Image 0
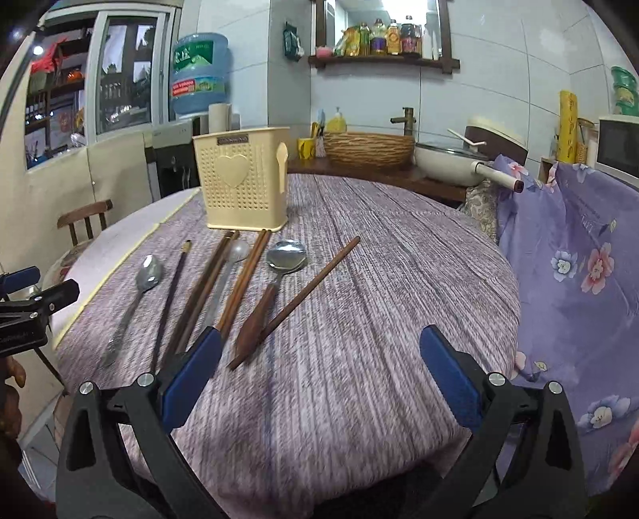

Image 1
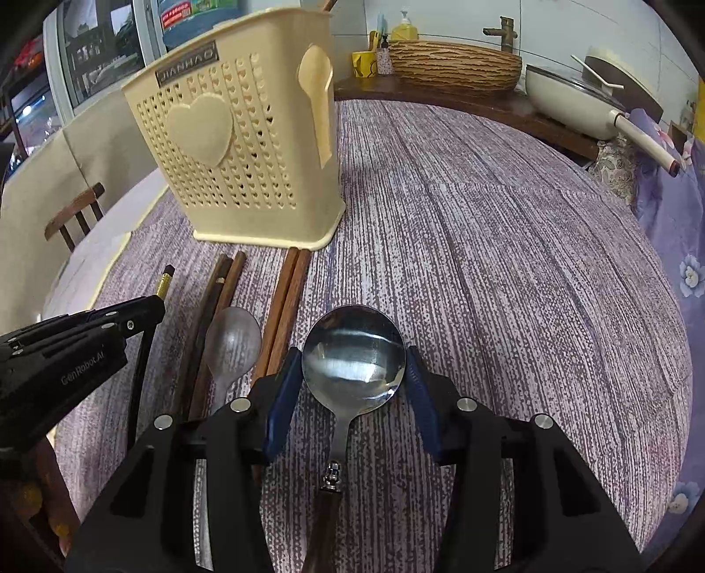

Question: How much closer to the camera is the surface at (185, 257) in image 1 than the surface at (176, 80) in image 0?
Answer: 49.2 cm

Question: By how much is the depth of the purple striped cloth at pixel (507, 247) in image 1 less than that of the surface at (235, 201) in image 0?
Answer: 17.7 cm

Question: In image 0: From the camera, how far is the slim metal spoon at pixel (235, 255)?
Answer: approximately 28.6 cm

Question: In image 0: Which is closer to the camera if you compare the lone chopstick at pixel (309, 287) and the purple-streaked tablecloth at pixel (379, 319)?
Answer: the purple-streaked tablecloth

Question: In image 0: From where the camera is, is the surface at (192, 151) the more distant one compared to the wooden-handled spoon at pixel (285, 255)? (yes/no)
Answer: yes

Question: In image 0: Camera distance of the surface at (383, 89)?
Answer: approximately 99.0 cm

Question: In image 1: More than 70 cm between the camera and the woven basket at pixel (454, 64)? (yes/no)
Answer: no

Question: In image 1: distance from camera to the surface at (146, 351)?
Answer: approximately 12.5 cm

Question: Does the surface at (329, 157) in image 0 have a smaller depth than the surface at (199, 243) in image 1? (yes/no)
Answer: no

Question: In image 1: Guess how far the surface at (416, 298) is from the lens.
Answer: approximately 15.5 cm

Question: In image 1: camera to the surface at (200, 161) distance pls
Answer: approximately 14.2 cm

